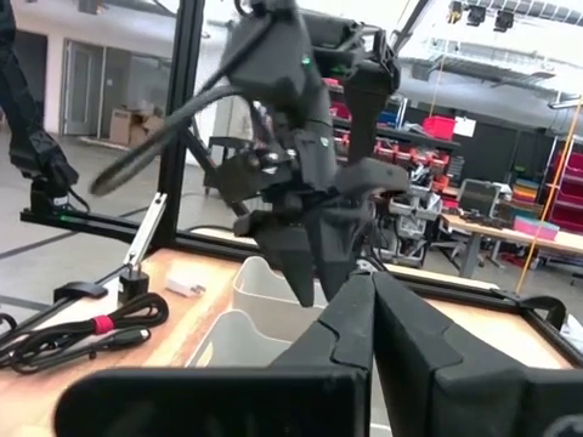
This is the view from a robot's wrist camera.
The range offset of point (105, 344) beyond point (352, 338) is 36.7 cm.
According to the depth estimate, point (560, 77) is 414.8 cm from the camera.
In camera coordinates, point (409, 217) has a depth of 216.4 cm.
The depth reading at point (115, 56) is 496.4 cm.
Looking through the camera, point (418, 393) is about 6.2 cm away.
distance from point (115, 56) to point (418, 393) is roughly 570.5 cm
